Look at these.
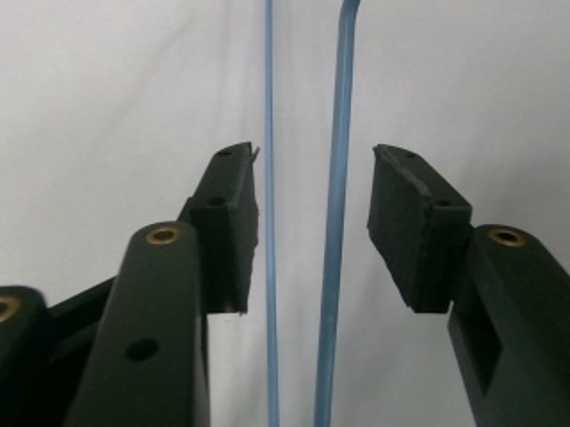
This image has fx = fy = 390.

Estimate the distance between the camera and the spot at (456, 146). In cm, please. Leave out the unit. 25.5
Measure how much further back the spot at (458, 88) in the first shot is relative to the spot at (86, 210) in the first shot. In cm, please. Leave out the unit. 7.5
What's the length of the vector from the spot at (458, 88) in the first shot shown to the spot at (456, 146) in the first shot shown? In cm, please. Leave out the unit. 5.3
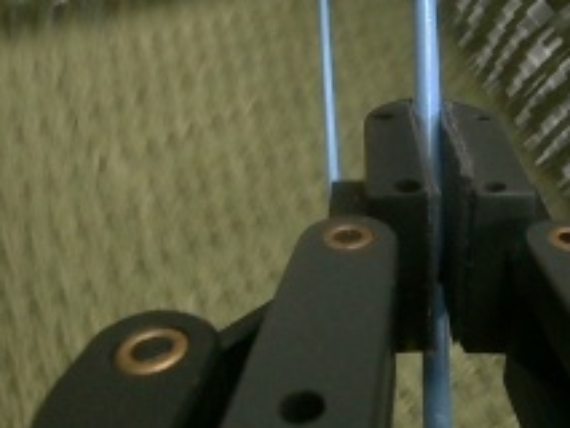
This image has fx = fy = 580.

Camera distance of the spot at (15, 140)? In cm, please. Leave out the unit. 26.0
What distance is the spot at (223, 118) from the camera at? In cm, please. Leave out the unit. 27.7
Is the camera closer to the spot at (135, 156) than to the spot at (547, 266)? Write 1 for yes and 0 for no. 0
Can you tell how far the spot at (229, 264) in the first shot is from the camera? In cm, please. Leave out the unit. 8.8
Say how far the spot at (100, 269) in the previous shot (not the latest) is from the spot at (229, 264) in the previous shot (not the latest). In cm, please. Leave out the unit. 13.0
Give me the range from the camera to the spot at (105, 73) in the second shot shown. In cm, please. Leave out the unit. 28.0
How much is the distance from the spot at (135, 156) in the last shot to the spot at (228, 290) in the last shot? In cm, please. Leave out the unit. 7.3
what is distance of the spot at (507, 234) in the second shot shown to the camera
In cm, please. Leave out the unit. 7.7
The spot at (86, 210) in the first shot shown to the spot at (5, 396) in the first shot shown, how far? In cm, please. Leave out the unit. 16.4
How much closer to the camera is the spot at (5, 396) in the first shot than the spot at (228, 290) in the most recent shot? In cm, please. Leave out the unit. 18.4
